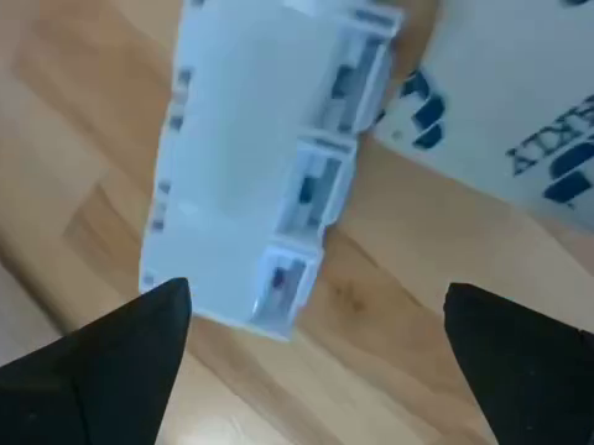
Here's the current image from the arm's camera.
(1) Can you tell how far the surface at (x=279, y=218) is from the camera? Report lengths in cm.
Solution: 10.9 cm.
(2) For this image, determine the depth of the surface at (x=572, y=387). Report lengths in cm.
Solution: 6.6 cm.
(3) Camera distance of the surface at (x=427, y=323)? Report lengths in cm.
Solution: 14.3 cm.
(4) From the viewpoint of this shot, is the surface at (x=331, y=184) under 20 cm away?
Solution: Yes.
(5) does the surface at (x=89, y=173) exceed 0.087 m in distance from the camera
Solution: Yes.
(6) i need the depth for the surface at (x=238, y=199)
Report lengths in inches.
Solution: 4.3 in.
